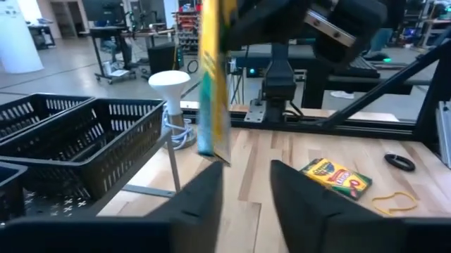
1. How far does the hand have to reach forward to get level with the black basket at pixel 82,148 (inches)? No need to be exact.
7
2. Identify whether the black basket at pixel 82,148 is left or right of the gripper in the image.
left
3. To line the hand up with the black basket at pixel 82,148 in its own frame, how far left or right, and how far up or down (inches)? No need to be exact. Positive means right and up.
(-8, -3)
